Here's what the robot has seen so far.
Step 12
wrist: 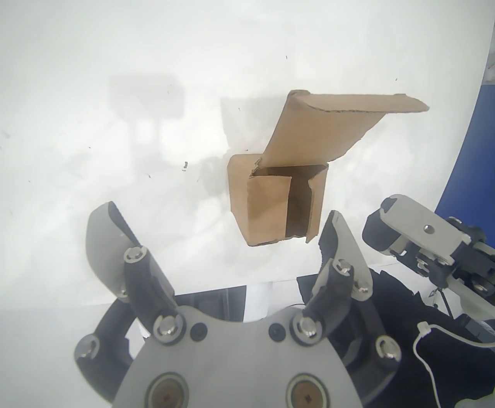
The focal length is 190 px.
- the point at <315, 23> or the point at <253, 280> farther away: the point at <253, 280>
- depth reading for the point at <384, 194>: 13 in
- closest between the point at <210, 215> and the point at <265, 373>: the point at <265, 373>
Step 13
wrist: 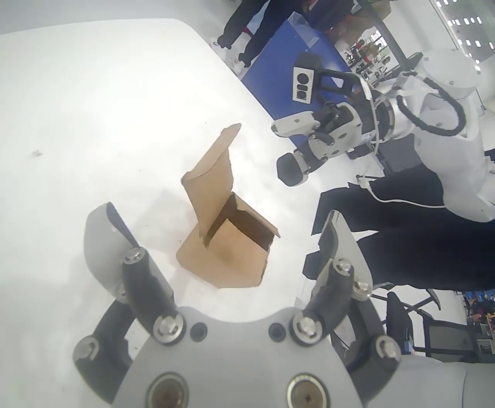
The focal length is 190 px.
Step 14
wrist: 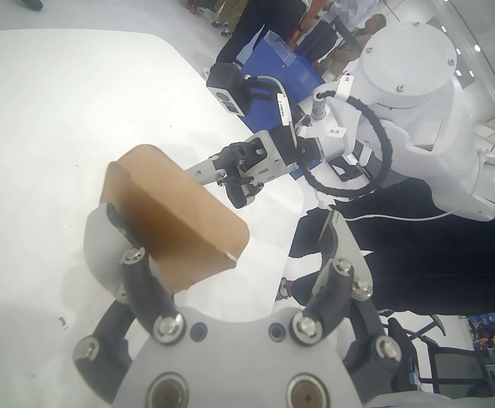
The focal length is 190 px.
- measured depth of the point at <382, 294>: 22 in
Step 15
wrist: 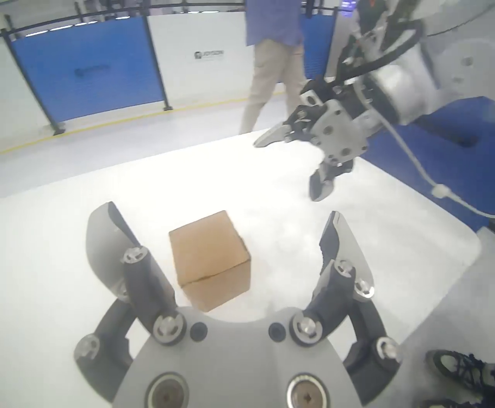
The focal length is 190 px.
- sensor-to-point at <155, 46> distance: 86 in
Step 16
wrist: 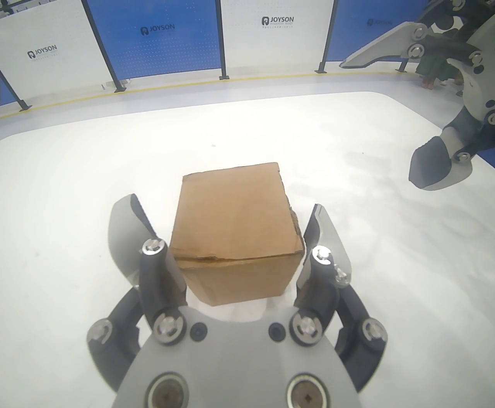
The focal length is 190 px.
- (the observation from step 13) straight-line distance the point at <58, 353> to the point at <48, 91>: 12 in
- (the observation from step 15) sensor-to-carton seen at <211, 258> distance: 8 in
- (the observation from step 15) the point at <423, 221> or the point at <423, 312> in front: the point at <423, 312>
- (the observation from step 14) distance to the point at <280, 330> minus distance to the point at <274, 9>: -49 in
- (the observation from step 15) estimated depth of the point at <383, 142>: 22 in
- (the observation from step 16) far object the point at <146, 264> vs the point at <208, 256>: the point at <208, 256>
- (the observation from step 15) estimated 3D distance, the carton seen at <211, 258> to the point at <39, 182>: 94 in
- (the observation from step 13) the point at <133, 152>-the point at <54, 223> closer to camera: the point at <54, 223>
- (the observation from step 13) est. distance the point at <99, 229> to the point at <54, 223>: 6 in
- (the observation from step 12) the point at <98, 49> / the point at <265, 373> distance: 11 in
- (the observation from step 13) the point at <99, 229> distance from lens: 3 in
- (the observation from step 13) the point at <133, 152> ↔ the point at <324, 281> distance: 11 in
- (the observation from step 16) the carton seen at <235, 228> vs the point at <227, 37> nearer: the carton seen at <235, 228>
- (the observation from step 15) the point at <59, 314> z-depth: 10 in
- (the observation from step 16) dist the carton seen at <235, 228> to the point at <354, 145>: 12 in
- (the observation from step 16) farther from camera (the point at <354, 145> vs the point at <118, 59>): the point at <118, 59>
